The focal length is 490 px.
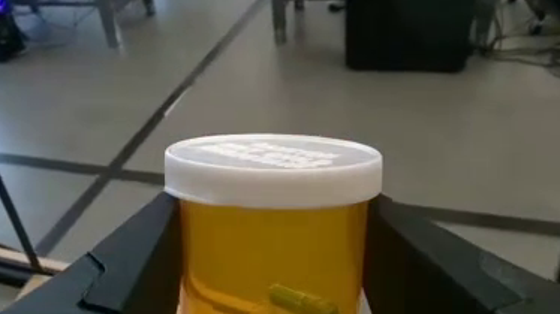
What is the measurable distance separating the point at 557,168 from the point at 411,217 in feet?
6.47

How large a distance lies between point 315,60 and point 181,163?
8.582 feet

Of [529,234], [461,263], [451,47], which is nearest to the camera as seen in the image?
[461,263]

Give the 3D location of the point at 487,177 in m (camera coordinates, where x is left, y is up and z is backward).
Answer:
(-0.726, -0.069, -1.803)

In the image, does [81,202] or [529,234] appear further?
[81,202]

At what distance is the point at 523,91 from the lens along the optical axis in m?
2.24

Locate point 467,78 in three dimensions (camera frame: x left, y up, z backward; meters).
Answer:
(-0.871, 0.370, -2.359)

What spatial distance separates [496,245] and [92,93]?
6.708ft

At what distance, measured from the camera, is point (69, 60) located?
9.631 feet

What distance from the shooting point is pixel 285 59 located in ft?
8.79

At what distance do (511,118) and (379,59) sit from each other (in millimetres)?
666

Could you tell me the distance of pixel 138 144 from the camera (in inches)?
84.13

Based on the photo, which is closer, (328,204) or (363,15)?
(328,204)

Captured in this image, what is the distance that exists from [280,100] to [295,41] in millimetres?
678

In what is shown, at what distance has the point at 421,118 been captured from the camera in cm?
212.9

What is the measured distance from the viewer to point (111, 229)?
1712 mm

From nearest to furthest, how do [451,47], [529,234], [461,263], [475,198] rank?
1. [461,263]
2. [529,234]
3. [475,198]
4. [451,47]

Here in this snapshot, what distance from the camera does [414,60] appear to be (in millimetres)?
2399

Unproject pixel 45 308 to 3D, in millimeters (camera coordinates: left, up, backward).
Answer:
(29, -19, -58)

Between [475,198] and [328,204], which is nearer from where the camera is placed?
[328,204]

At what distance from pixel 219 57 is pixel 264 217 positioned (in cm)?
276.5

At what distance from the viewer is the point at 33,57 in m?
3.00

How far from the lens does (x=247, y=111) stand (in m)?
2.28
